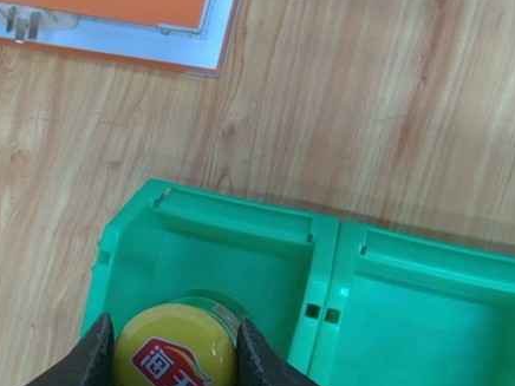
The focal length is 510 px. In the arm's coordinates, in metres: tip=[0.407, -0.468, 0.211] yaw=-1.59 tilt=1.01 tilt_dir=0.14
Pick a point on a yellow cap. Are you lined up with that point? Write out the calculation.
Yellow cap: pixel (175, 354)
Spot straight below the gripper: (178, 328)
Gap right in the image ~ 0.004 m
Gap up in the image ~ -0.006 m
Image right, in the arm's axes = (cos(yaw), sin(yaw)) = (cos(-1.59), sin(-1.59)) = (-0.019, -1.000)
Image up, in the arm's axes = (-sin(yaw), cos(yaw)) = (1.000, -0.019)
Move = gap right * image right + gap up * image up = 0.004 * (-0.019, -1.000) + (-0.006) * (1.000, -0.019) = (-0.006, -0.004) m
Target = tip + move = (0.407, -0.468) + (-0.006, -0.004) = (0.401, -0.472) m
Distance to move = sqrt((-0.006)**2 + (-0.004)**2) = 0.007 m
Lined up (within 0.02 m)? 0.007 < 0.02, so yes
